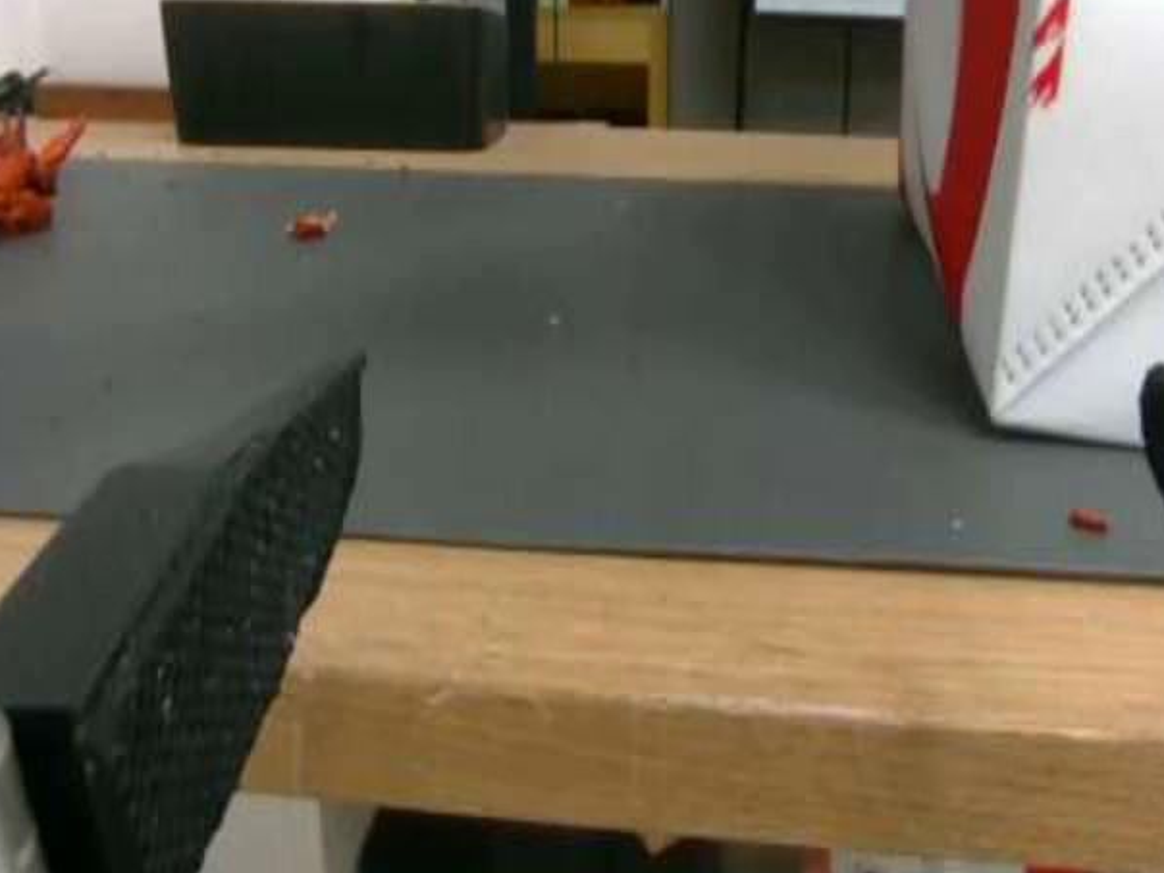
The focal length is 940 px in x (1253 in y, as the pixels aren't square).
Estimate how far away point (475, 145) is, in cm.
71.5
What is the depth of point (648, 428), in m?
0.274
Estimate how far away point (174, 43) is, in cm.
67.5
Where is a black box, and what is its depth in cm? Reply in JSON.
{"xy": [272, 72], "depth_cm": 69.0}
